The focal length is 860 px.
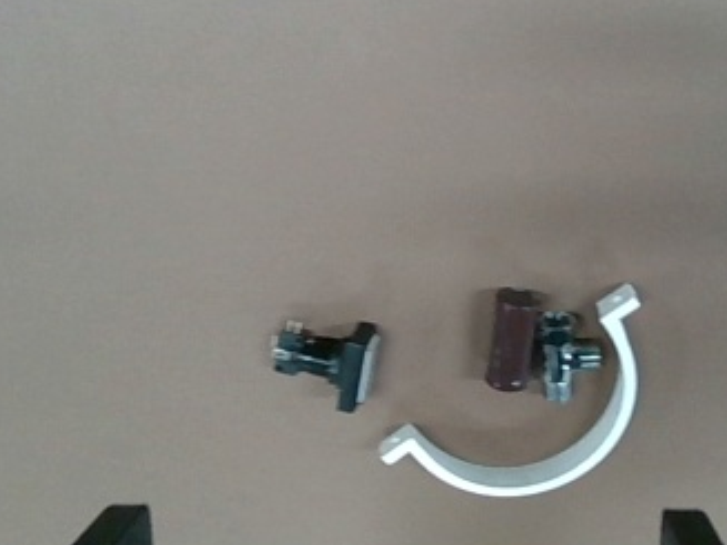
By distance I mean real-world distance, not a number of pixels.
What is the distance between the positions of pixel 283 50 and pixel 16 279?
22.9cm

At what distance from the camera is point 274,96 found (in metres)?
0.518

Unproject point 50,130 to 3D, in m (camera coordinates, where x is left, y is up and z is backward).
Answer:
(0.187, 0.086, -0.537)

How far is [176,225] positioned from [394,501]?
244 millimetres

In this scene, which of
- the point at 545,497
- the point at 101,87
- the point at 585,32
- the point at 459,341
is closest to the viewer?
the point at 585,32

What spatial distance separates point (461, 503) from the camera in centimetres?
61.3

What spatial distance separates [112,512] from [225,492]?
19.03 inches

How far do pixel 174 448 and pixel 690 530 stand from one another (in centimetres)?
51.4

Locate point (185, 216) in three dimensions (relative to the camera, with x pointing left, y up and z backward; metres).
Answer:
(0.109, 0.035, -0.551)

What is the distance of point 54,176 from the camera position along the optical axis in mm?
547

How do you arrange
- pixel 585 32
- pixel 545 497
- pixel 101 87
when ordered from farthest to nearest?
1. pixel 545 497
2. pixel 101 87
3. pixel 585 32

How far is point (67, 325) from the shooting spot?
584 mm

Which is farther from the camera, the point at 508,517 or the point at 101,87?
the point at 508,517

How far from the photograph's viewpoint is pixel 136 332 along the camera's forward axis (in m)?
0.583

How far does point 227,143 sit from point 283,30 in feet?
0.253

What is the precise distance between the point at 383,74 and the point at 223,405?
24.8cm

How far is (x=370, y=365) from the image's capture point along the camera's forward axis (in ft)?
1.867

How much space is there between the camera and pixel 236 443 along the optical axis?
608 mm

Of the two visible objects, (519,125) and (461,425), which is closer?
(519,125)

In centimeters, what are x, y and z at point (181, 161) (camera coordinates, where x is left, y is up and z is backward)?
(11.0, 6.8, -53.7)

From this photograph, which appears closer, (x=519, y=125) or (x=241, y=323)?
(x=519, y=125)

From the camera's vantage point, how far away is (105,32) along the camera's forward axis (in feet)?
1.681

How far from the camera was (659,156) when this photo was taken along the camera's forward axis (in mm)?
511
